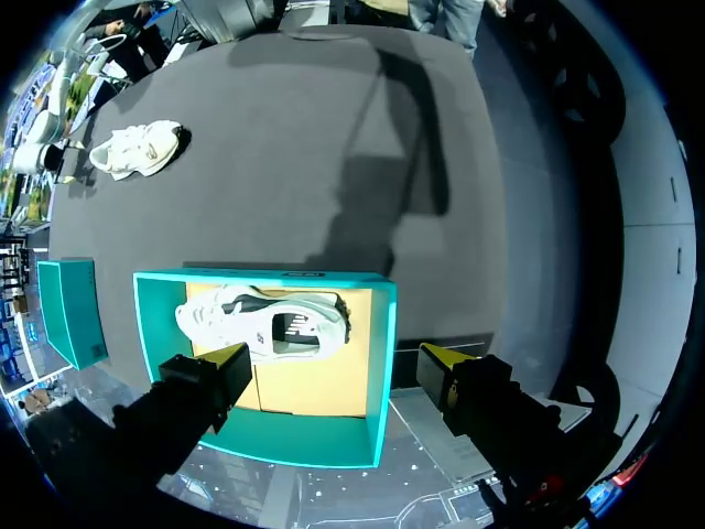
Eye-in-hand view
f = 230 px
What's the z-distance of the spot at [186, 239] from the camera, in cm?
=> 37.7
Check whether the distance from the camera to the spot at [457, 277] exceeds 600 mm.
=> No
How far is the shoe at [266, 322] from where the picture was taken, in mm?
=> 280
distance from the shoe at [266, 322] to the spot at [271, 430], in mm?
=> 240
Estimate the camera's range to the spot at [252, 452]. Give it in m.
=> 0.264
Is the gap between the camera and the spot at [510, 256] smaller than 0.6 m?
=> Yes
